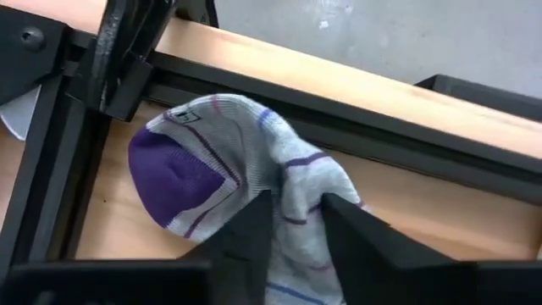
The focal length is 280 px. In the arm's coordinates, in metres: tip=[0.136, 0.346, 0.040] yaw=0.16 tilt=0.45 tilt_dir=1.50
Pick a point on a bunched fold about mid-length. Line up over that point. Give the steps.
Bunched fold about mid-length: pixel (298, 228)
Where the gripper would land: (298, 202)
Error right in the image ≈ -0.001 m
Error up in the image ≈ -0.009 m
Image right, in the arm's axes = (cos(yaw), sin(yaw)) = (cos(0.16), sin(0.16)) = (0.987, 0.159)
Image up, in the arm's axes = (-sin(yaw), cos(yaw)) = (-0.159, 0.987)
Move = error right × image right + error up × image up = -0.001 × (0.987, 0.159) + (-0.009) × (-0.159, 0.987) = (0.000, -0.009) m
Target = tip + move = (0.136, 0.346) + (0.000, -0.009) = (0.136, 0.337) m
Distance to move = √(0.000² + (-0.009)²) = 0.009 m
Lined up before moving (within 0.02 m)? 0.009 < 0.02, so yes
